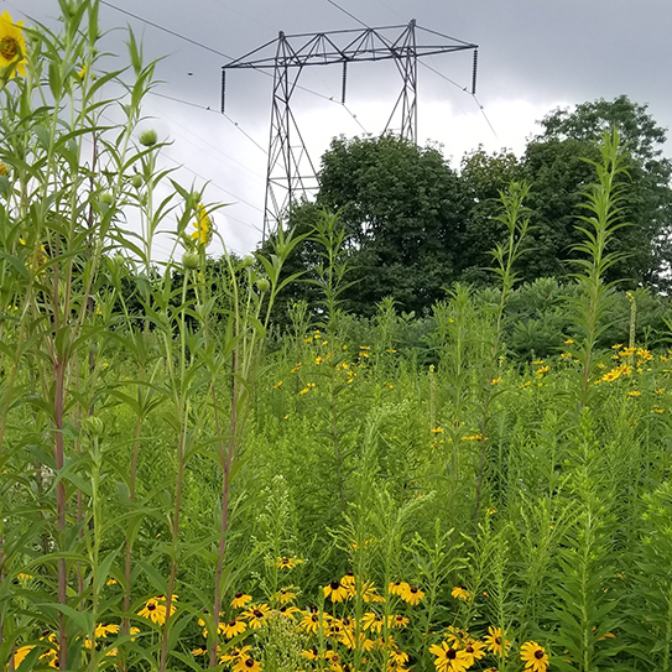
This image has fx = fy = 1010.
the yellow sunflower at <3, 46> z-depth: 1252 millimeters.
